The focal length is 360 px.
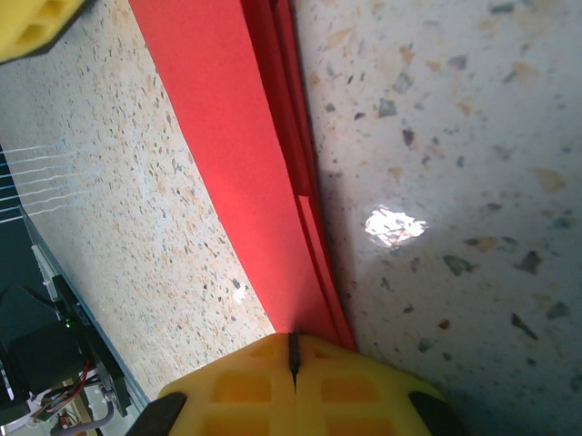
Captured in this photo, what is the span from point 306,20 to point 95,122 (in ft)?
0.451

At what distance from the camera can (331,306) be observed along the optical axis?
0.255 feet

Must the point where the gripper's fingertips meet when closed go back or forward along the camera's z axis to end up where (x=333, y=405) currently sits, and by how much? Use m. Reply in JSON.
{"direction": "back", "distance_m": 0.035}

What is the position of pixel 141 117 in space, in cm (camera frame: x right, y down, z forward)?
(-5.2, -3.6, 12.3)

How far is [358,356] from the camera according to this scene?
0.076 meters

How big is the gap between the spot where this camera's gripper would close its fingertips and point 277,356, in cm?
1.8

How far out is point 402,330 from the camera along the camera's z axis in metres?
0.067

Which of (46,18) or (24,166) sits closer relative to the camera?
(46,18)

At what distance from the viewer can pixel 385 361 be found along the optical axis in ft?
0.240

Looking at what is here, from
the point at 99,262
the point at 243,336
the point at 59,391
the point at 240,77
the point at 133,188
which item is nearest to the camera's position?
the point at 240,77

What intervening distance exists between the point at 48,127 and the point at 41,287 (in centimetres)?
52.3

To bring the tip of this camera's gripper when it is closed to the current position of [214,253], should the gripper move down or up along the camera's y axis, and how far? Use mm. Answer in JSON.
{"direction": "up", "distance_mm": 24}

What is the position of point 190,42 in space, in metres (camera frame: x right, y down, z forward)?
(-0.023, -0.041, 0.081)

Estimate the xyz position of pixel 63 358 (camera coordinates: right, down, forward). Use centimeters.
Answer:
(-23.9, 14.3, 36.8)

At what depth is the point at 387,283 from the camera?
0.218 ft

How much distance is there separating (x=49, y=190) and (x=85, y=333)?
16.1 cm

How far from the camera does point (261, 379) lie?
0.069m

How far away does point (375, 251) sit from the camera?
0.217 ft

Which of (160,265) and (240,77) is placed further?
(160,265)

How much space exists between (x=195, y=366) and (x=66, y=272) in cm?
31.7

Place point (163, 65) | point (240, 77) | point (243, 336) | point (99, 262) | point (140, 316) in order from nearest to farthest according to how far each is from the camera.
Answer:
1. point (240, 77)
2. point (163, 65)
3. point (243, 336)
4. point (140, 316)
5. point (99, 262)

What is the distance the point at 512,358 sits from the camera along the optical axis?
0.053 m

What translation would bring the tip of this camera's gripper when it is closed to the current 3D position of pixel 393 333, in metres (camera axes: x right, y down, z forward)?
(0.018, -0.013, -0.024)

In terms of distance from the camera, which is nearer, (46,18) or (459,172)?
(459,172)

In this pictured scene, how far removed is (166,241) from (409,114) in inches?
4.51

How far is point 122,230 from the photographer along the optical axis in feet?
0.607
